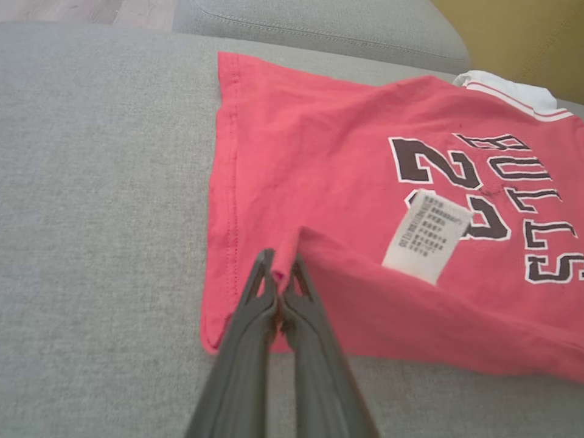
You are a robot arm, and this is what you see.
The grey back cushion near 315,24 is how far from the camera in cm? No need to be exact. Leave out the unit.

49

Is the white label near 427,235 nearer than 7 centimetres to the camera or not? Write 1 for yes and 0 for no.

0

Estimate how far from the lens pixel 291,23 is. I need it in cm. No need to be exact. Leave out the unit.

48

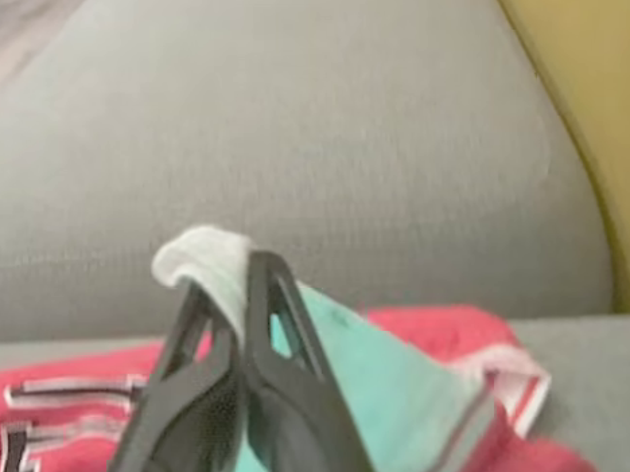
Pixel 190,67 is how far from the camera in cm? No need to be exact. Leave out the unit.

59

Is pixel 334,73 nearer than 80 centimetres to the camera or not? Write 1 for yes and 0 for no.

1

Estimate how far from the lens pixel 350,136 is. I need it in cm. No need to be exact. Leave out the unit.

47

